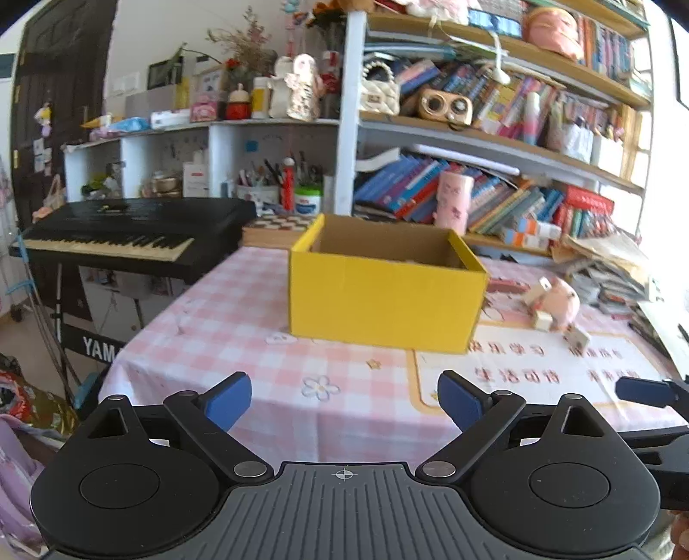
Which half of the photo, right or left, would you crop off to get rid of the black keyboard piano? left
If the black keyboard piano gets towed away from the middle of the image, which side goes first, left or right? left
